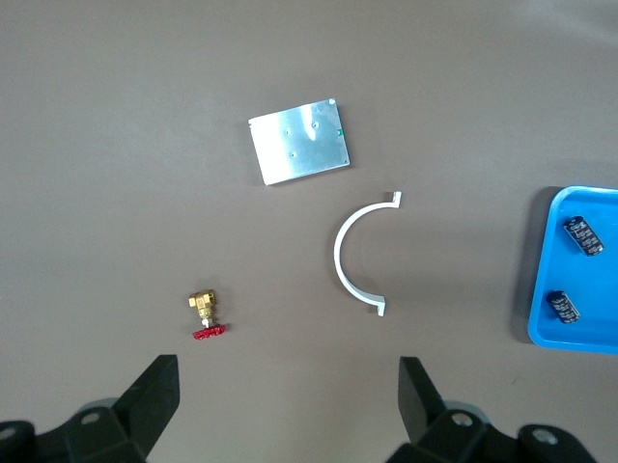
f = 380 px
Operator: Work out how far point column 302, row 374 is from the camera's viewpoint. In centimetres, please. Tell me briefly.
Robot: It's 64.0 centimeters away.
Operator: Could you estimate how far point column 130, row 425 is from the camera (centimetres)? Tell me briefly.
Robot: About 11.3 centimeters from the camera.
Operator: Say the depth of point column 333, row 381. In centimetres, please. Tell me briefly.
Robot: The camera is 64.2 centimeters from point column 333, row 381.
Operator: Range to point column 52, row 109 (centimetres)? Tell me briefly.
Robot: Looks like 58.0 centimeters.
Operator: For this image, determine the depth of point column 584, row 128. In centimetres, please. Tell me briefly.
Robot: I'd estimate 58.3 centimeters.
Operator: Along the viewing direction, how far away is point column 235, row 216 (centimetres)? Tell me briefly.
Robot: Its depth is about 60.4 centimeters.
